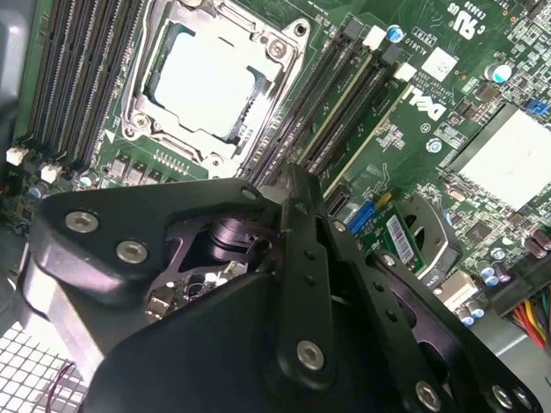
Depth-wise, of point (341, 276) and point (401, 91), the nearer is point (341, 276).
Depth-wise, of point (107, 326) and point (29, 82), the nearer is point (107, 326).
The camera sees point (446, 73) at a depth of 7 inches.
